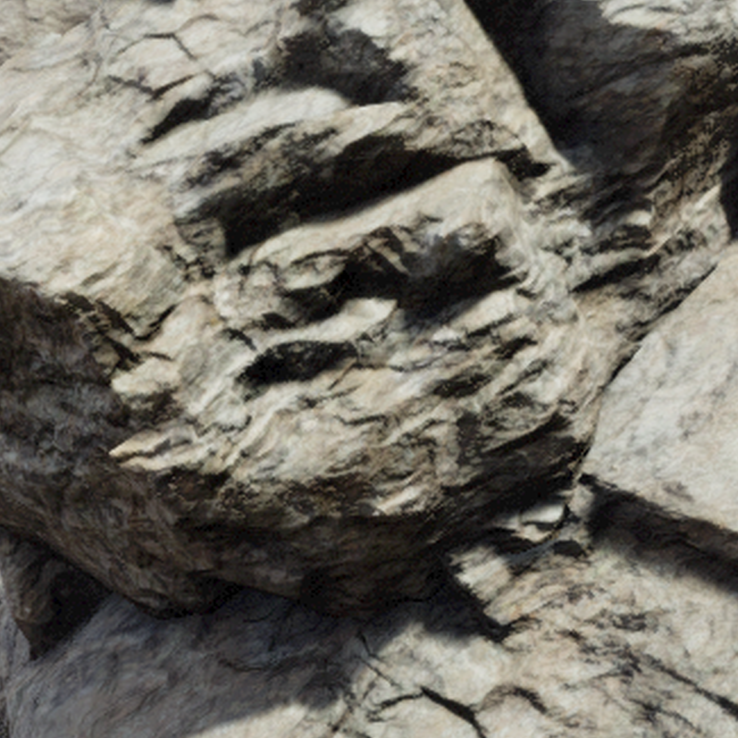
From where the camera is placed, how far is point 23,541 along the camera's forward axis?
21.8 feet

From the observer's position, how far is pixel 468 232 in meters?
3.94

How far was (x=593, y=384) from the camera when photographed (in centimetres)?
434

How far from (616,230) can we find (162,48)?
9.14ft

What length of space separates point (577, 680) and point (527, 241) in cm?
266

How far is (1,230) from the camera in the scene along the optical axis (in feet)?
13.0

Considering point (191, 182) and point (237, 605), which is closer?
point (191, 182)

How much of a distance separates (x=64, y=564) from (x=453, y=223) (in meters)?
4.83

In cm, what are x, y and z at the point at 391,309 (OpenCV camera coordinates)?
(14, -30, 420)

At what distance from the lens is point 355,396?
414cm

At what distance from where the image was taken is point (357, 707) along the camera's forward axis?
4671 millimetres

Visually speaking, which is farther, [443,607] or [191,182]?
[443,607]

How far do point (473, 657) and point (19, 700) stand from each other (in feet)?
13.9

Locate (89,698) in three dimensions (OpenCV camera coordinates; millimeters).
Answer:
(-2164, 2573, 5444)

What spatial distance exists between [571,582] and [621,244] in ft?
6.95

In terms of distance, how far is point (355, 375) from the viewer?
417 centimetres

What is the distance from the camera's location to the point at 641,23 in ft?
13.6

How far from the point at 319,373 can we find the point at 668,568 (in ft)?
7.86

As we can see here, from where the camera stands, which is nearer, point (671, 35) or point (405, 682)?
point (671, 35)

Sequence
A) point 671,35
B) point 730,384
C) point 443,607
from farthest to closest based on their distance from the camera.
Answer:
point 443,607 > point 730,384 > point 671,35

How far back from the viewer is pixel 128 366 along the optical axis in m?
3.99

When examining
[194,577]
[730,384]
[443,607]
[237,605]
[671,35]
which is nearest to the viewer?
[671,35]

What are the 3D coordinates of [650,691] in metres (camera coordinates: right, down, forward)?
(1.67, 1.90, 3.92)
